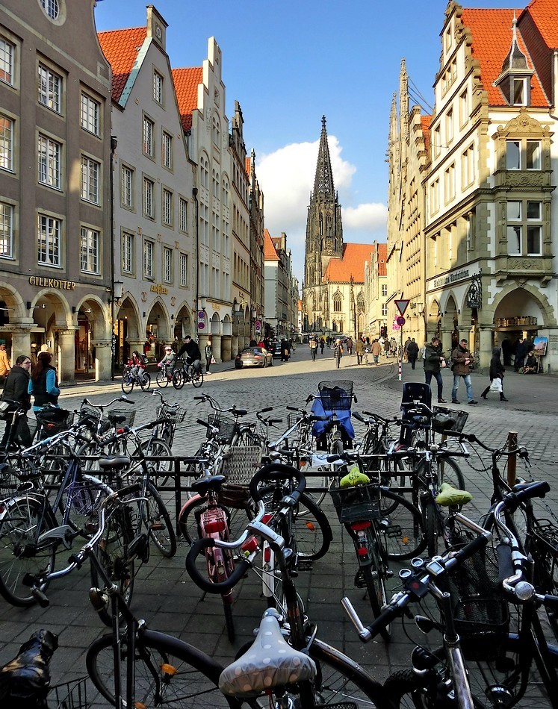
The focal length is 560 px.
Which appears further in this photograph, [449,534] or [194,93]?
[194,93]

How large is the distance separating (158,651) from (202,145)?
39.6 m

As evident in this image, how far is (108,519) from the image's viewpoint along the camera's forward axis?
3361mm

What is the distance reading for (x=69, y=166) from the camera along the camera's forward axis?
2256 centimetres

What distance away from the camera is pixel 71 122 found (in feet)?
74.4

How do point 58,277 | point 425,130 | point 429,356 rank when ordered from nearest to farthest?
1. point 429,356
2. point 58,277
3. point 425,130

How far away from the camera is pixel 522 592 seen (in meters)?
2.07

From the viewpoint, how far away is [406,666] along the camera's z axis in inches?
128

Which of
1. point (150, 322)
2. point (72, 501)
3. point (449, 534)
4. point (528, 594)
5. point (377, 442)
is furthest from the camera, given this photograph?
point (150, 322)

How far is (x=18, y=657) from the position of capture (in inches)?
68.5

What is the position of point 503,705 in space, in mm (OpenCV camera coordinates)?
(988, 1544, 2477)

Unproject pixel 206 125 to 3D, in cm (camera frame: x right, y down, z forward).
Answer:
(-511, -1616, 3978)

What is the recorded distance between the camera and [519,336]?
32312 mm

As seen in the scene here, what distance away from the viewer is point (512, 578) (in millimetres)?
2213

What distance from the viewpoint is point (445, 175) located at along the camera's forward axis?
34.6m

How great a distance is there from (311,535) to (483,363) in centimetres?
2589

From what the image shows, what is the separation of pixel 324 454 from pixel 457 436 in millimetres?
1234

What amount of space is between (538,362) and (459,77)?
1658cm

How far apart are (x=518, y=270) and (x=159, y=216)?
19.2 m

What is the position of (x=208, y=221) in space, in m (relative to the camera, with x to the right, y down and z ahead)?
(-5.00, -9.39, 39.72)

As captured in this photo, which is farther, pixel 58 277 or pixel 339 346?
pixel 339 346

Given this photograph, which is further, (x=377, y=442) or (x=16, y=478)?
(x=377, y=442)

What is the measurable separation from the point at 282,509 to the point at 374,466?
2501 millimetres
